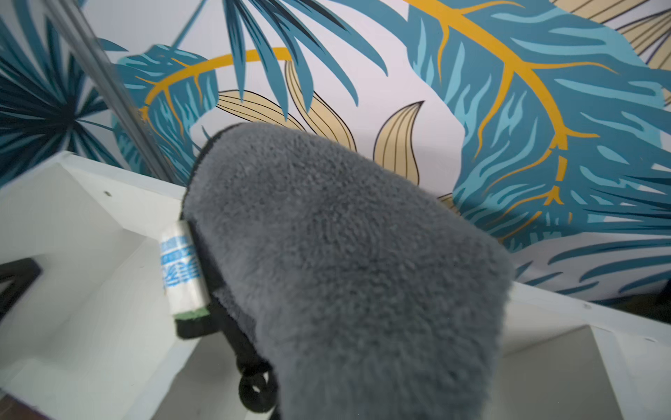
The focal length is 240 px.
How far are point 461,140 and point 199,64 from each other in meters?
0.43

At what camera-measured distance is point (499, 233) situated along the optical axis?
1.424 feet

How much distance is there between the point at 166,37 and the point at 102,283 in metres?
0.35

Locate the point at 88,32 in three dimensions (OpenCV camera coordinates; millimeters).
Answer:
(-416, -279, 403)

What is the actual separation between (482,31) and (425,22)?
6.2cm

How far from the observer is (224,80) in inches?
15.64

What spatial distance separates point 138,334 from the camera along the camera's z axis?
217 millimetres

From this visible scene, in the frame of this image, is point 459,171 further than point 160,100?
No

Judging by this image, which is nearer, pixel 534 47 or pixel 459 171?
pixel 534 47

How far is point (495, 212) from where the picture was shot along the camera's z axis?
1.337 feet

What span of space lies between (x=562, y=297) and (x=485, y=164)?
0.28m

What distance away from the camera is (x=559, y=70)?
263 millimetres

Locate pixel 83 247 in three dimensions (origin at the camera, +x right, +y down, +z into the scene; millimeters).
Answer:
(-232, 35, 221)

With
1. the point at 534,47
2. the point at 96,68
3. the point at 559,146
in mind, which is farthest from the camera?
the point at 96,68

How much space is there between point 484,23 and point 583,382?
12.01 inches

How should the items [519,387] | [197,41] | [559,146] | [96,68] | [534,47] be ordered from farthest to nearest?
[96,68] > [197,41] > [559,146] > [534,47] > [519,387]

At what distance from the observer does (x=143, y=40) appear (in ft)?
1.29

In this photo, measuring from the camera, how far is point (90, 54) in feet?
1.36

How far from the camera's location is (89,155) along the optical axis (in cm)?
46.9

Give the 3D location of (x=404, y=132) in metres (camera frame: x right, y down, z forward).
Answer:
(0.115, -0.108, 0.364)

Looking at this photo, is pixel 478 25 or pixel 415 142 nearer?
pixel 478 25

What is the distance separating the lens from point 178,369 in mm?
106

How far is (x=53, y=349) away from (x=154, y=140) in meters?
0.47
